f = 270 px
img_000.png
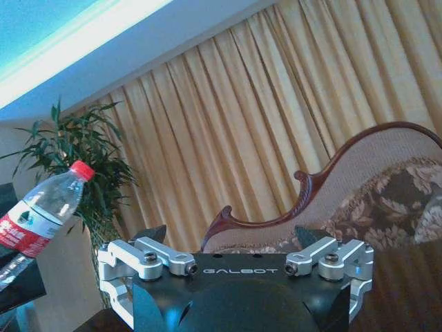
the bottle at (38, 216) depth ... 0.37 m.
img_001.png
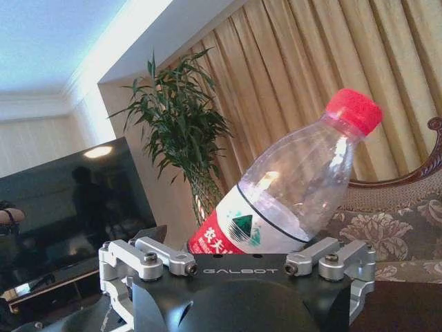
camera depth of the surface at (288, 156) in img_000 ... 2.28 m.
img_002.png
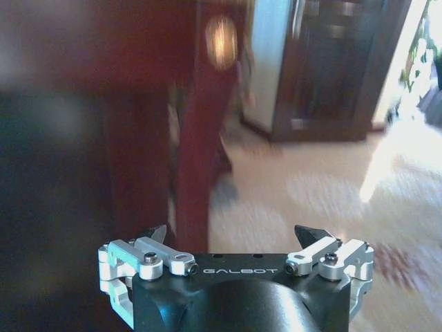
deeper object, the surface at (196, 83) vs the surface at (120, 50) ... The surface at (196, 83).
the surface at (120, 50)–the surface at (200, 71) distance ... 0.10 m.
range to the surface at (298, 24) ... 1.59 m.
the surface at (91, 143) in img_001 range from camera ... 2.99 m.
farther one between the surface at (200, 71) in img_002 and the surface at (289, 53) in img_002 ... The surface at (289, 53) in img_002.
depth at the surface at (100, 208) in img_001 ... 2.33 m.
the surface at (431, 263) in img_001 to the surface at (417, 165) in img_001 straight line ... 0.92 m.
